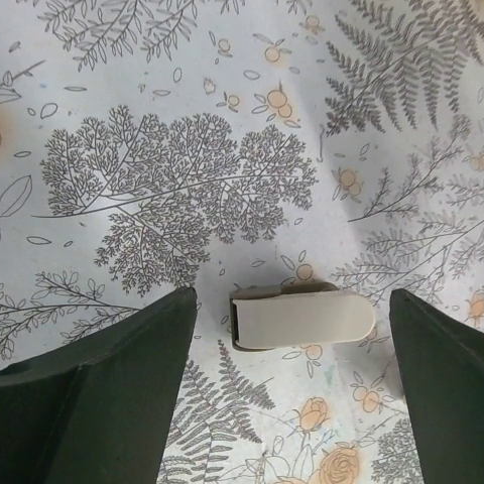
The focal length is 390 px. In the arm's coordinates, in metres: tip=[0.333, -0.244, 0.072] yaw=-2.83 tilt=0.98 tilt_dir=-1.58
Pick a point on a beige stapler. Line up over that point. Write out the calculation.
Beige stapler: at (272, 317)
Spot straight below the gripper: (244, 287)
Error right in the picture ≈ 0.004 m
Error up in the picture ≈ -0.012 m
Picture right, in the arm's axes = (cos(yaw), sin(yaw)) = (cos(-2.83), sin(-2.83)) = (-0.952, -0.307)
Picture up, in the arm's axes = (-sin(yaw), cos(yaw)) = (0.307, -0.952)
Move = error right × picture right + error up × picture up = 0.004 × (-0.952, -0.307) + (-0.012) × (0.307, -0.952) = (-0.007, 0.010) m
Target = tip + move = (0.333, -0.244) + (-0.007, 0.010) = (0.326, -0.234) m
Length of the move = √((-0.007)² + 0.010²) = 0.012 m
Already lined up (within 0.02 m)? 0.012 < 0.02, so yes
